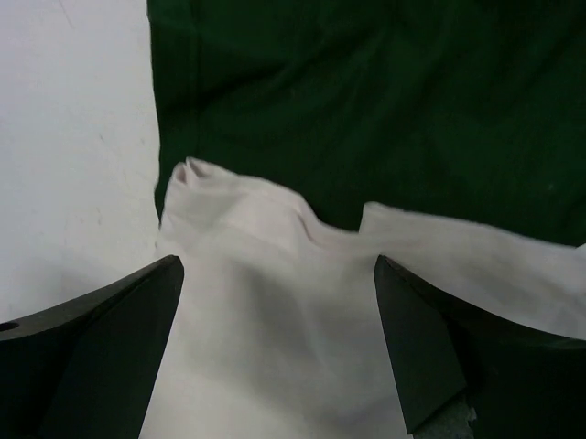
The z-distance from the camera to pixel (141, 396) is 0.111 metres.
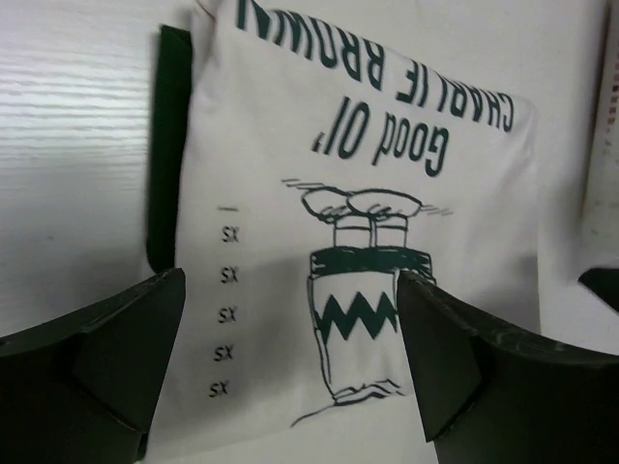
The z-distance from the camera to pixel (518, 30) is 0.309 metres.
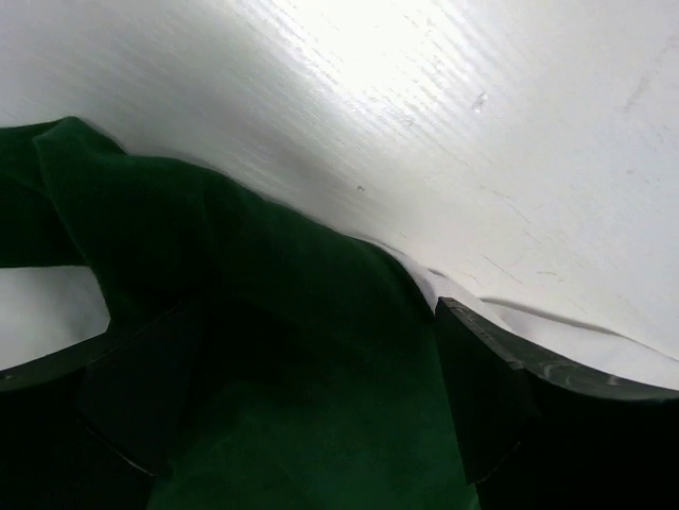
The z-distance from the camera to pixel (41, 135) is 0.117 metres.
